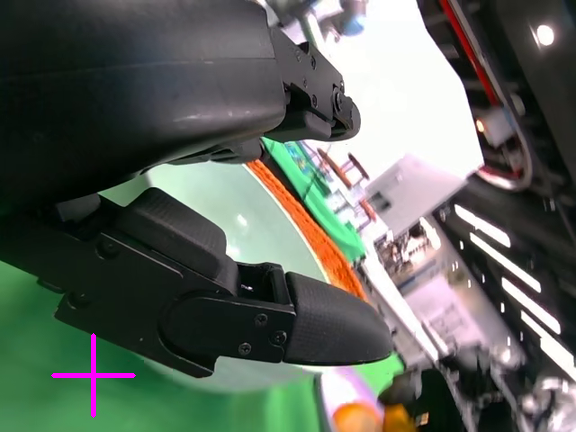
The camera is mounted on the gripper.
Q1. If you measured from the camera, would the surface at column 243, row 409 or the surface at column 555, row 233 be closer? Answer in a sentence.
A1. Between the surface at column 243, row 409 and the surface at column 555, row 233, the one closer to the camera is the surface at column 243, row 409.

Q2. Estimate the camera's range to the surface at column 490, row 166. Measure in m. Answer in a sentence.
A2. The range from the camera to the surface at column 490, row 166 is 5.48 m.

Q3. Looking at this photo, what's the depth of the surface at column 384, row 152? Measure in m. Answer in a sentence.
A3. The surface at column 384, row 152 lies at roughly 2.05 m from the camera.

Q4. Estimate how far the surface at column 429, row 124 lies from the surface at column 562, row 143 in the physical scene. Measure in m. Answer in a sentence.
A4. The distance separating the surface at column 562, row 143 and the surface at column 429, row 124 is roughly 3.10 m.

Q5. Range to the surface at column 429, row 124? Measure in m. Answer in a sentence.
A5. The z-distance from the camera to the surface at column 429, row 124 is 2.03 m.

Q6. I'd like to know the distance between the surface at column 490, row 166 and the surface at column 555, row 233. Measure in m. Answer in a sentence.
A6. Between the surface at column 490, row 166 and the surface at column 555, row 233, the distance is 1.32 m.

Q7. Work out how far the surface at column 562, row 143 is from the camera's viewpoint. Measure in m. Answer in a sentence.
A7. The camera is separated from the surface at column 562, row 143 by 4.04 m.

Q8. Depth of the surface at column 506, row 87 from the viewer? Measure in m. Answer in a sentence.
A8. The estimated depth of the surface at column 506, row 87 from the camera is 4.28 m.

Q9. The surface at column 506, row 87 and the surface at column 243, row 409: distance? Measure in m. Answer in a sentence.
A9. The real-world distance between the surface at column 506, row 87 and the surface at column 243, row 409 is approximately 5.12 m.

